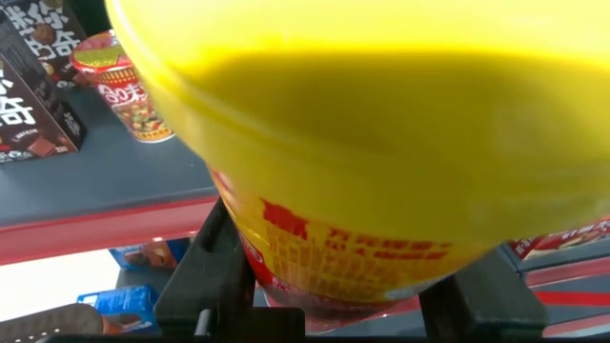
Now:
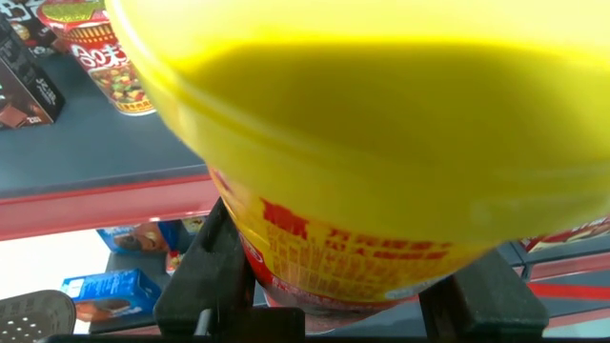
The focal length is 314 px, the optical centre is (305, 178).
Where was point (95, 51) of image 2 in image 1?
[119, 90]
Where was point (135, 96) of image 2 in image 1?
[152, 126]
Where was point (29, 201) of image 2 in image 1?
[60, 223]
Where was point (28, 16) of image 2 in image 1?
[53, 55]
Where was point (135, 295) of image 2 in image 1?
[147, 310]
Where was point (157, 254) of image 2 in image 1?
[166, 270]
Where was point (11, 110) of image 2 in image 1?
[42, 141]
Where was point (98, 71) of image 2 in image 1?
[121, 106]
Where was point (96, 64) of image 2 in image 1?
[119, 100]
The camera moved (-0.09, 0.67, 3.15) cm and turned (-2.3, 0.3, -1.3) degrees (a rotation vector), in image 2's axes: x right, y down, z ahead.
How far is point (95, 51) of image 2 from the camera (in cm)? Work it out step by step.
In image 1: (119, 90)
Lens distortion: small
With the camera's turn undone = (119, 90) rotated by (2.3, -0.3, 1.3) degrees = (117, 72)
Shift in x = 117 - 95 = 22 px
Pixels from centre = 117 - 305 = -188 px
Depth = (focal length · move right - pixels from centre · move ahead) / shift = (314 · (-0.09) - (-188) · 3.15) / 22 = (-28.26 - (-592.2)) / 22 = 563.94 / 22 = 25.6 cm
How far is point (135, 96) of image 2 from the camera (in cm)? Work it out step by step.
In image 1: (152, 126)
Lens distortion: small
With the camera's turn undone = (152, 126) rotated by (2.3, -0.3, 1.3) degrees = (150, 109)
Shift in x = 150 - 135 = 15 px
Pixels from centre = 150 - 305 = -155 px
Depth = (focal length · move right - pixels from centre · move ahead) / shift = (314 · (-0.09) - (-155) · 3.15) / 15 = (-28.26 - (-488.25)) / 15 = 459.99 / 15 = 30.7 cm
